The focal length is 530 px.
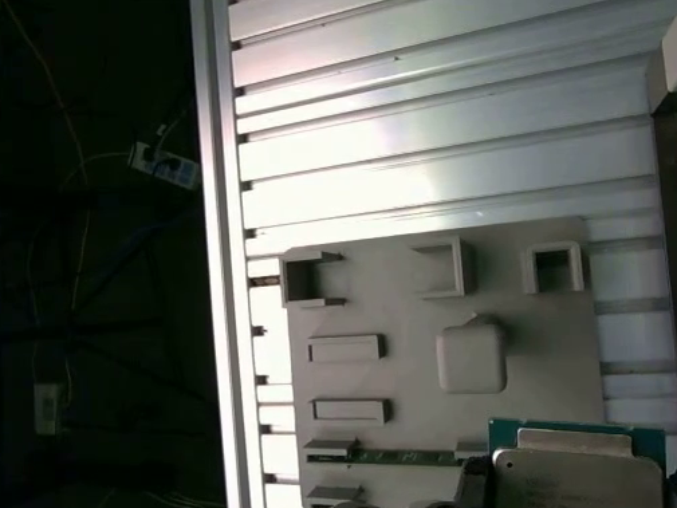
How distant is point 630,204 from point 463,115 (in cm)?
12.3

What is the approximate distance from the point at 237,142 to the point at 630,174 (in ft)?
0.941

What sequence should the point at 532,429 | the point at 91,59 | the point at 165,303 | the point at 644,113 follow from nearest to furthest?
the point at 532,429 < the point at 644,113 < the point at 165,303 < the point at 91,59

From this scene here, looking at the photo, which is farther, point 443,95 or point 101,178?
point 101,178

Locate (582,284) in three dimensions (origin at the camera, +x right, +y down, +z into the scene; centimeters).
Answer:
(14.1, 1.8, 30.8)

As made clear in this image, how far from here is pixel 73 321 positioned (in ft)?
4.591

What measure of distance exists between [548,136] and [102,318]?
1.284 m

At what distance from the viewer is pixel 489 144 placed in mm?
368

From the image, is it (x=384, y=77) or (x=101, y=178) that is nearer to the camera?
(x=384, y=77)

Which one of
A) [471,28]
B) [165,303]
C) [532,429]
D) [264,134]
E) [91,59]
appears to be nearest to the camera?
[532,429]

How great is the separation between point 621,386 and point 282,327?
0.238 metres

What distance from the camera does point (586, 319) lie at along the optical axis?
0.337m

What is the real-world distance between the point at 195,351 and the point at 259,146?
3.087 ft

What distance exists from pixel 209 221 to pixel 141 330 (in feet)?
3.262

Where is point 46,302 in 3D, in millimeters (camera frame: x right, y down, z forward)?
(-803, 133, 1436)

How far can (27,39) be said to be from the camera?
152.7 cm

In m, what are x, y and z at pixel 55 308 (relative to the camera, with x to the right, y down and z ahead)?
(-0.770, 0.150, 1.422)

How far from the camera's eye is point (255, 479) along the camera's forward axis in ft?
1.343

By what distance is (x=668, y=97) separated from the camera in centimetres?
29.8

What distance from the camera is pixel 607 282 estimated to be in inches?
13.30

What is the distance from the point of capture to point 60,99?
1465mm

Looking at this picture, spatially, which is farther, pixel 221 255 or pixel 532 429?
pixel 221 255

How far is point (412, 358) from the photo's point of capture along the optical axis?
0.372m
